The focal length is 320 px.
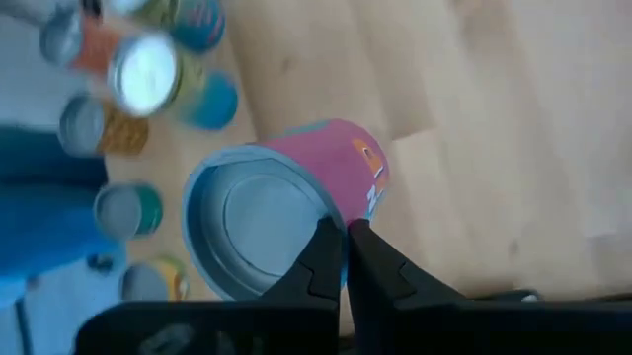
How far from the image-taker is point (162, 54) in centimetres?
24.7

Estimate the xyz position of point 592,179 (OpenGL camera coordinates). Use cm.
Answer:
(25.1, -0.4, -28.7)

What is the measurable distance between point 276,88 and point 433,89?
0.569ft

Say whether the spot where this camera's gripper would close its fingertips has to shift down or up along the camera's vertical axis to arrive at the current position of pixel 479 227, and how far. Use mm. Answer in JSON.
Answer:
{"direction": "down", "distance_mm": 33}

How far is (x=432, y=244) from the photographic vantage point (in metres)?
0.327

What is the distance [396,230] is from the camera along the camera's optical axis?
1.103 ft

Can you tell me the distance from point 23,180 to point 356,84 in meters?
0.827

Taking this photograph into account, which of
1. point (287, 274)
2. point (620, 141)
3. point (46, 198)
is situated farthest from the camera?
point (46, 198)

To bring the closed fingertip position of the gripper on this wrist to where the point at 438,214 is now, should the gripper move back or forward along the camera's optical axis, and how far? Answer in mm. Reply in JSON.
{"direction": "forward", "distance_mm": 215}

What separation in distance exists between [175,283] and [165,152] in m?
0.147

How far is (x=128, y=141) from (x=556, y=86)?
437 mm

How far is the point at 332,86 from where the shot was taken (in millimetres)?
355

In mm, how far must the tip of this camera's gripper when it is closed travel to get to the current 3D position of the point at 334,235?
24

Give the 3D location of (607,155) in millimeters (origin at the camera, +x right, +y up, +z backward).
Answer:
(262, 18, -283)

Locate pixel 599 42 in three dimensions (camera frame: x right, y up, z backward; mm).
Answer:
(255, 120, -285)

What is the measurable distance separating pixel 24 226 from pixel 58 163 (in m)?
0.197

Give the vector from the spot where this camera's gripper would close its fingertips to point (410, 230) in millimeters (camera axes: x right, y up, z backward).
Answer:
(87, -39, -223)

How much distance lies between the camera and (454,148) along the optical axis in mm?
320

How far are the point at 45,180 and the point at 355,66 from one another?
843mm

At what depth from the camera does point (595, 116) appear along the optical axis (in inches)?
11.24

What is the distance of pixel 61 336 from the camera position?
147.0 centimetres

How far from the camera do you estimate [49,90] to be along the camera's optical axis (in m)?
1.451

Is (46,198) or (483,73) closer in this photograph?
(483,73)

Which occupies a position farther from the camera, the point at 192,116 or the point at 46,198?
the point at 46,198

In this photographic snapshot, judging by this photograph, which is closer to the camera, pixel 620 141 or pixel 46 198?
pixel 620 141

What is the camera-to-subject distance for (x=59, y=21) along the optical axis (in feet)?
1.084

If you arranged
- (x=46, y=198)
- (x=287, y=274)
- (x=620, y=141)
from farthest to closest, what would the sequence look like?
(x=46, y=198), (x=620, y=141), (x=287, y=274)
